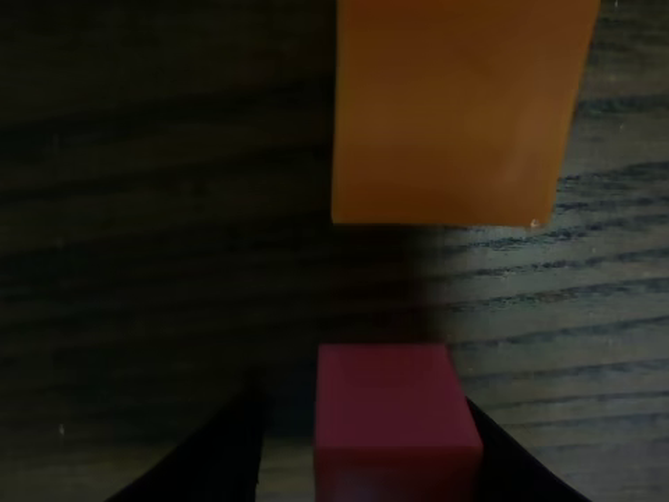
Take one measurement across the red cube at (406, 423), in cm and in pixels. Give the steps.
Actual span ≈ 2.5 cm
Endpoints: (317, 423), (473, 423)
Span in the image = 473 - 317 = 156 px
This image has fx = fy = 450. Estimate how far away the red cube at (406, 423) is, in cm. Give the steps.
Depth = focal length * actual span / span in the image = 450 * 2.5 / 156 = 7.2 cm
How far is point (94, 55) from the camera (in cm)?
6.8
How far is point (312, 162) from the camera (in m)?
0.075
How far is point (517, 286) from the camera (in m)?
0.086
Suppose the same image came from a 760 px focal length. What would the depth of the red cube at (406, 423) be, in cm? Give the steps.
Depth = focal length * actual span / span in the image = 760 * 2.5 / 156 = 12.2 cm
